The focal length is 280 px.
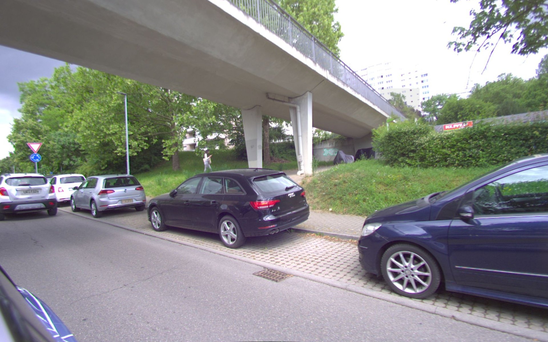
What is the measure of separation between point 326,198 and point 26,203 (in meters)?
10.1

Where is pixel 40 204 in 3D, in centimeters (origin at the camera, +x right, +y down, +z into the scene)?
(-804, 118, 999)

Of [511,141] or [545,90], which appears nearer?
[511,141]

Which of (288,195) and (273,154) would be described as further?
(273,154)

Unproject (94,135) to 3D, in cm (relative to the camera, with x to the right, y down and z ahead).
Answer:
(-1405, -268, 2277)

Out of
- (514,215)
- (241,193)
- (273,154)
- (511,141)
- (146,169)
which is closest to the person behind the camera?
(514,215)

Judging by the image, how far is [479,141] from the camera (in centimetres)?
785

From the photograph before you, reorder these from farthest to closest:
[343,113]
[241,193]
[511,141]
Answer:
[343,113]
[511,141]
[241,193]

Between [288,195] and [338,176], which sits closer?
[288,195]

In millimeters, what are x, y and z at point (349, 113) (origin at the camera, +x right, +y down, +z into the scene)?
(5183, -3589, 18446)

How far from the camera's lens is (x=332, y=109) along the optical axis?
16.6 meters

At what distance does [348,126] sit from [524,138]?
58.0 ft

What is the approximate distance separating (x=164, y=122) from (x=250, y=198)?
29.2 m

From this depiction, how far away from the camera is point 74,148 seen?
95.4ft

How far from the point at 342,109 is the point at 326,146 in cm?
1757

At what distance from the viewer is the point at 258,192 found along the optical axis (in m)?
5.15

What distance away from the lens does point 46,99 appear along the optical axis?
125ft

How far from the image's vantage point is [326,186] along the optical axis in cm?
946

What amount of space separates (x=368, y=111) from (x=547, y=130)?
43.2 feet

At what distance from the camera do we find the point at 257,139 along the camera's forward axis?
1497 centimetres

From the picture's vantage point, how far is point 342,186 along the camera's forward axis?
9039 millimetres

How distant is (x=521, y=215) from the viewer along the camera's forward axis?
8.53 ft

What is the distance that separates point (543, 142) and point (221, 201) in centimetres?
820
